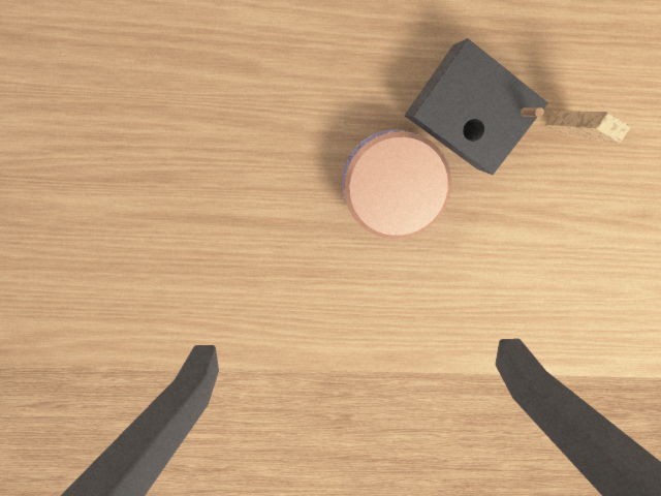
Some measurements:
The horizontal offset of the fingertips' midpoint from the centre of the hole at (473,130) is 126 mm.
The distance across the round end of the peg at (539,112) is 6 mm.
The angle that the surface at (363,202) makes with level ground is 0 deg.
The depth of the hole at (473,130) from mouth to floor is 28 mm.
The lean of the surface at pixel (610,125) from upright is 90 deg.
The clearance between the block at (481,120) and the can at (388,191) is 6 mm.
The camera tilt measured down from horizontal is 73 deg.
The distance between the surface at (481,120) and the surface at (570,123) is 67 mm.
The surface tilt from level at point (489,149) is 0 deg.
